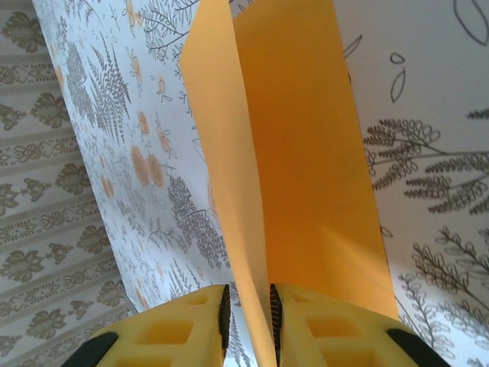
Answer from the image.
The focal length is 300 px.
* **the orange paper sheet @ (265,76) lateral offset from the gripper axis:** right 0.6 cm
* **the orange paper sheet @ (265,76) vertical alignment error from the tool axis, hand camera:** up 6.1 cm
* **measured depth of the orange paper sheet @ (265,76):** 11.4 cm
